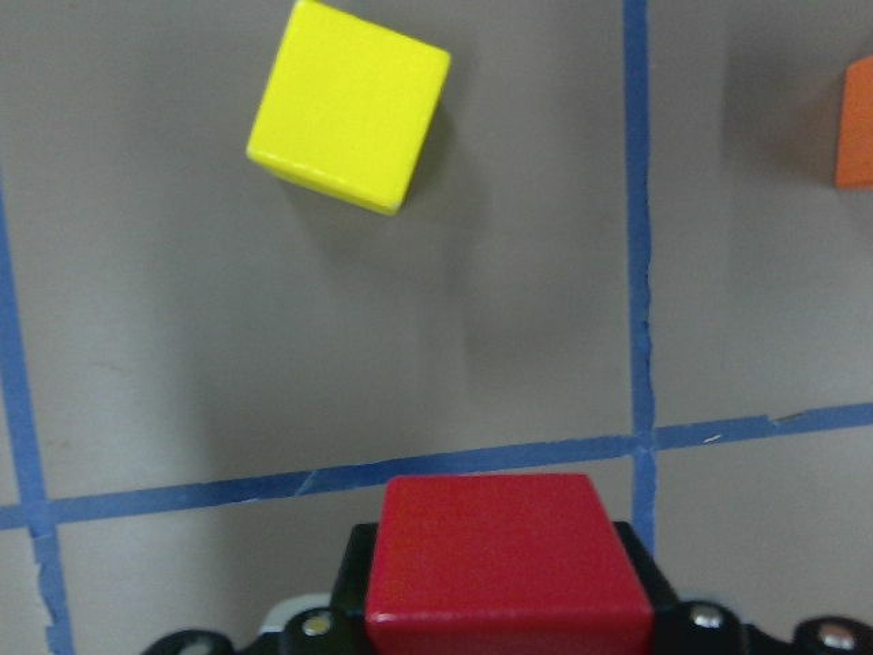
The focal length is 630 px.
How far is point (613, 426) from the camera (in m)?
0.261
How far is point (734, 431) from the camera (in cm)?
26.6
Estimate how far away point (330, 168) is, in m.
0.192
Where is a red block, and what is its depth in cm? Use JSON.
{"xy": [495, 565], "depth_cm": 11.8}
